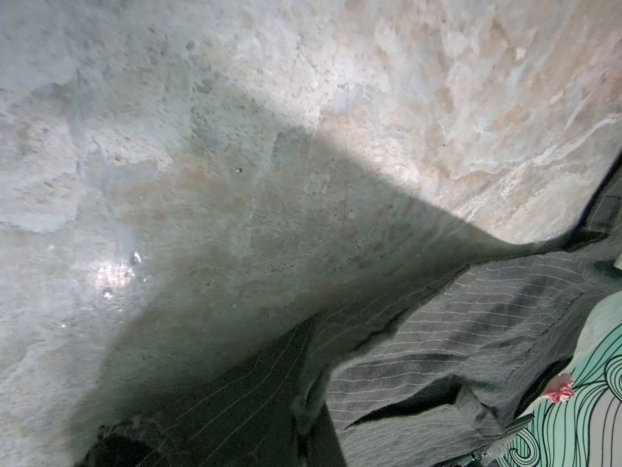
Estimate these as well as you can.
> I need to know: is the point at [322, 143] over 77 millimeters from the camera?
yep
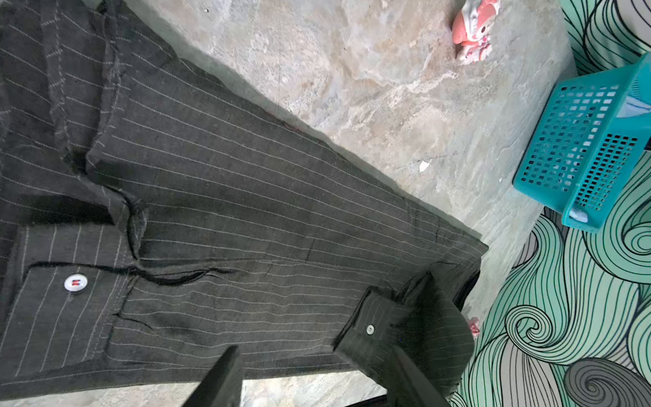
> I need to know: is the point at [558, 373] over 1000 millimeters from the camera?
nope
